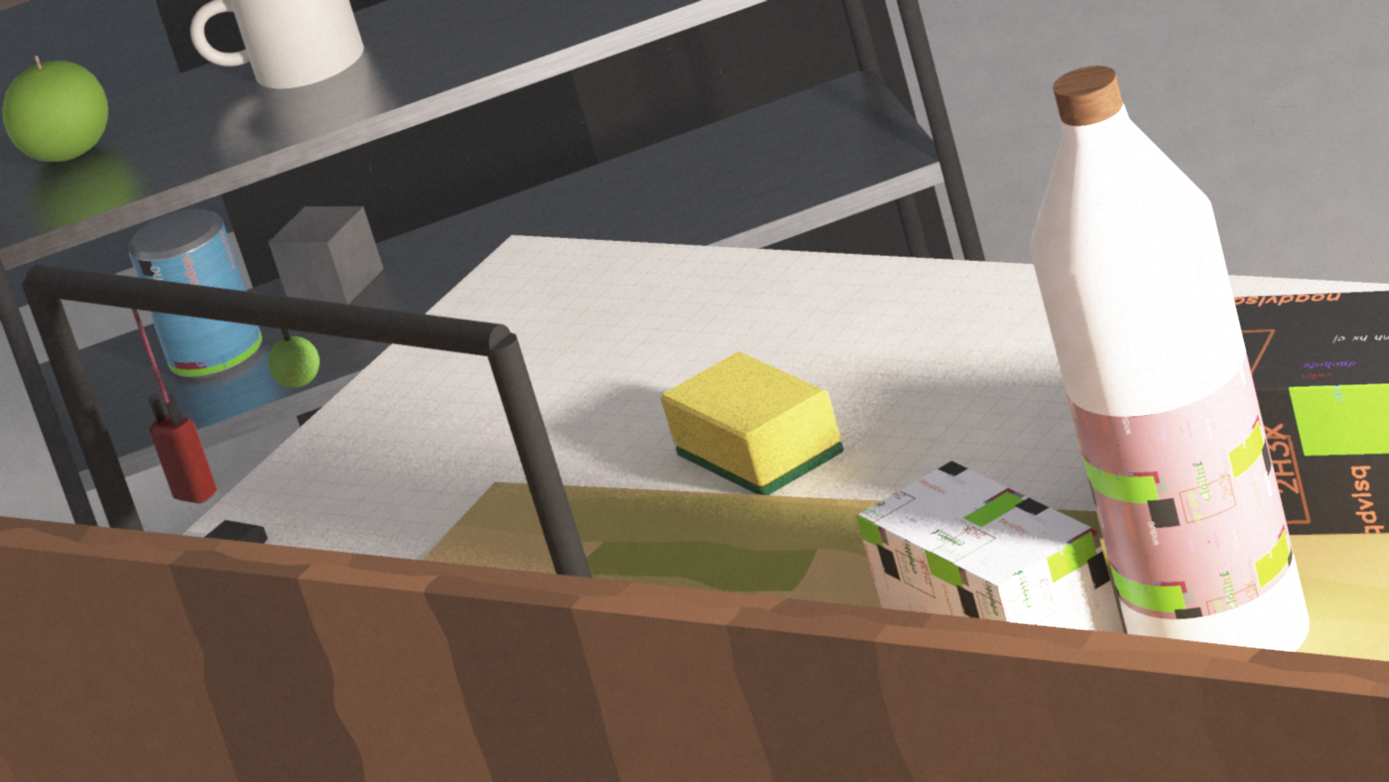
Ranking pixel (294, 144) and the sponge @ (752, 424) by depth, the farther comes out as pixel (294, 144).
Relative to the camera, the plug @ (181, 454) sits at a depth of 2.64 m.
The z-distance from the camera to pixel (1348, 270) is 4.67 m.
